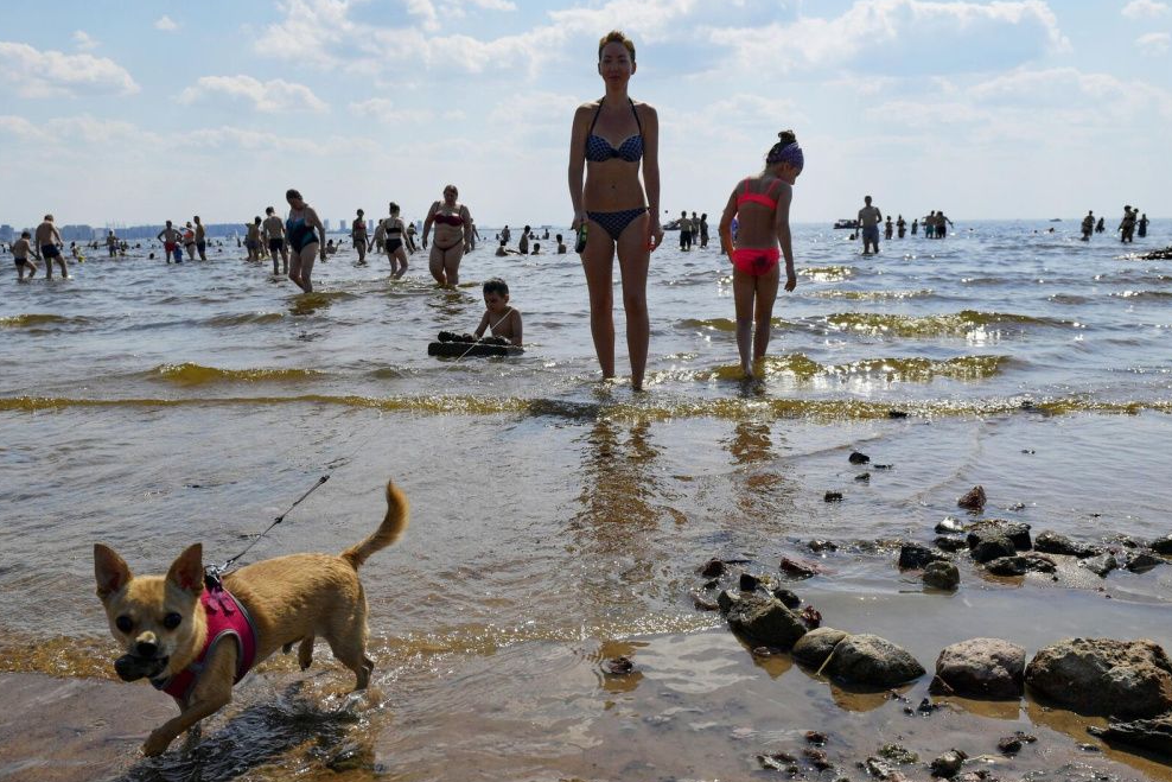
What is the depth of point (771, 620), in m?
3.44
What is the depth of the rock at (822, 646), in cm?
330.3
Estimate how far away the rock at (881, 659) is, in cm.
315.8
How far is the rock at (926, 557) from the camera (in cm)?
414.1
